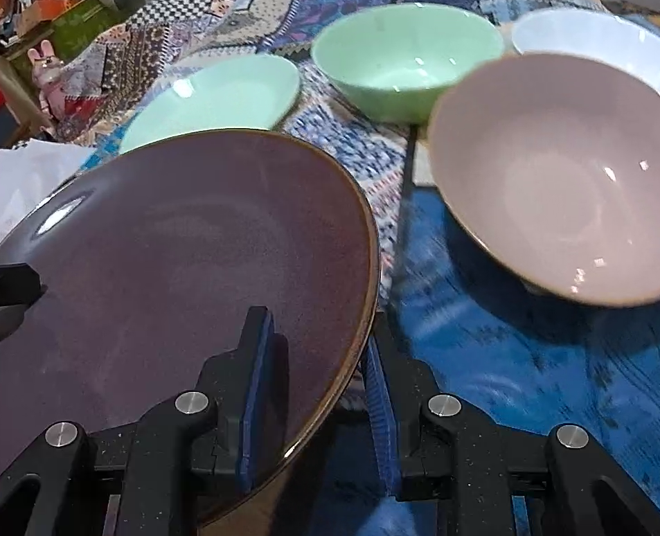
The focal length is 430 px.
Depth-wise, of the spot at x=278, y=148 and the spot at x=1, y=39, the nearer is the spot at x=278, y=148.
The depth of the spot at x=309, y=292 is 0.13 meters.
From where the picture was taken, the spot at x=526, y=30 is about 0.28 meters away.
